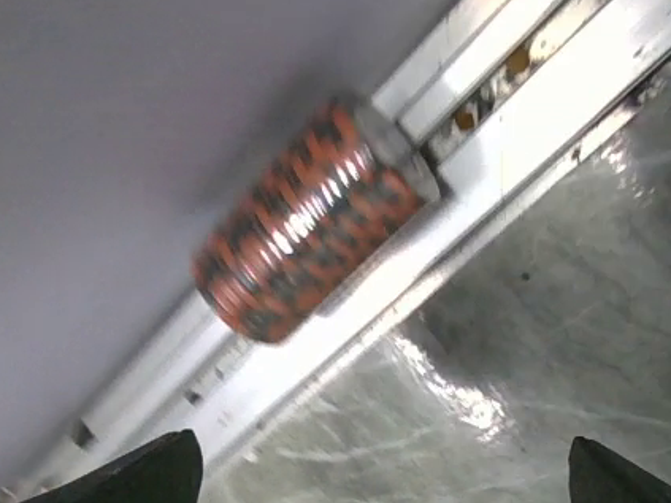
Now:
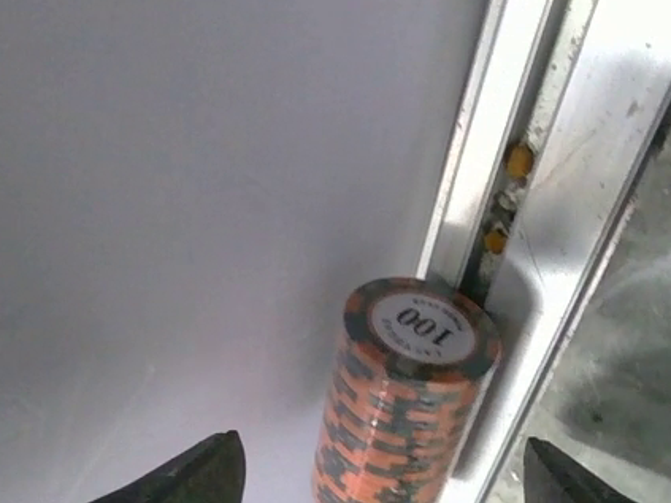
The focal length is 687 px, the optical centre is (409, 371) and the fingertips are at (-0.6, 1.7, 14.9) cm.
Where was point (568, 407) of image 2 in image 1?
[505, 262]
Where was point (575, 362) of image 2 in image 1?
[528, 225]
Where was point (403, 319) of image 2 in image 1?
[377, 132]
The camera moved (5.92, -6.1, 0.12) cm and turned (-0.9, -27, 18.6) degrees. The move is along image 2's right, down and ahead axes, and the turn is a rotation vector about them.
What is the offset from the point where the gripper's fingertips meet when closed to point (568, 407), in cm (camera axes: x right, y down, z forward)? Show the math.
In image 1: (505, 262)
Lens distortion: small
Without the rotation = (505, 262) rotated by (0.9, 27, -18.6) degrees = (828, 140)
Shift in y = 140 - 407 = -267 px
Pixels from centre = 140 - 371 = -231 px
Depth = (focal length * move down - pixels from centre * move ahead) / shift = (687 * (-6.1) - (-231) * 0.12) / (-267) = (-4190.7 - (-27.72)) / (-267) = -4162.98 / (-267) = 15.6 cm
Right of the camera = (x - centre x) * depth / focal length = (568 - 409) * 15.6 / 687 = 3.6 cm
Down from the camera = (y - centre y) * depth / focal length = (407 - 371) * 15.6 / 687 = 0.8 cm
From the fingertips = (right, down, depth) - fingertips = (3.6, 0.8, 15.6) - (-0.6, 1.7, 14.9) = (4.2, -0.9, 0.7) cm
If I closed now, would that point be between the fingertips? maybe
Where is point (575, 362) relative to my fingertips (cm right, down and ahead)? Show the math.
In image 1: (528, 225)
Lens distortion: small
Without the rotation = (528, 225) rotated by (0.9, 27, -18.6) degrees = (844, 86)
Shift in y = 86 - 362 = -276 px
Pixels from centre = 86 - 371 = -285 px
Depth = (focal length * move down - pixels from centre * move ahead) / shift = (687 * (-6.1) - (-285) * 0.12) / (-276) = (-4190.7 - (-34.2)) / (-276) = -4156.5 / (-276) = 15.1 cm
Right of the camera = (x - centre x) * depth / focal length = (575 - 409) * 15.1 / 687 = 3.6 cm
Down from the camera = (y - centre y) * depth / focal length = (362 - 371) * 15.1 / 687 = -0.2 cm
From the fingertips = (right, down, depth) - fingertips = (3.6, -0.2, 15.1) - (-0.6, 1.7, 14.9) = (4.2, -1.9, 0.2) cm
If I closed now, would that point be between the fingertips? no
